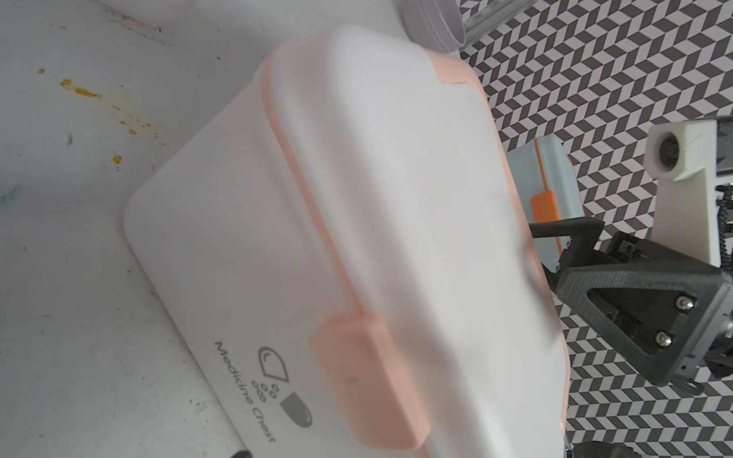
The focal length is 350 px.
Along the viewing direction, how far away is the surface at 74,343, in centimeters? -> I'd estimate 17.1 cm.
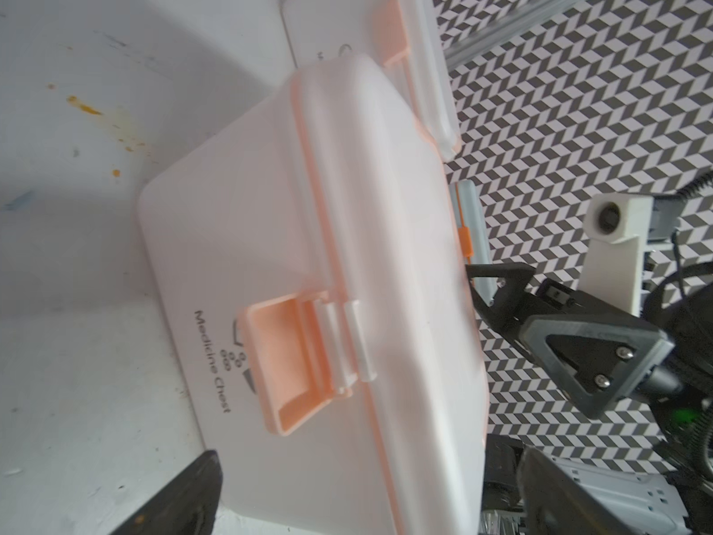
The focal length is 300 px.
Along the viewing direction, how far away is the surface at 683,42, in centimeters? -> I'd estimate 57.2 cm.
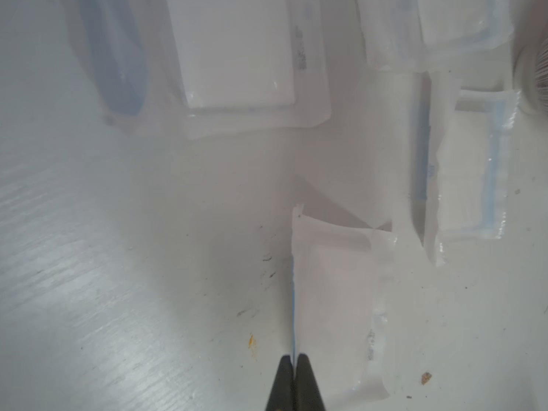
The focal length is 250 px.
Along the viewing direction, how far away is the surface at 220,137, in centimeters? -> I'd estimate 12.4 cm.
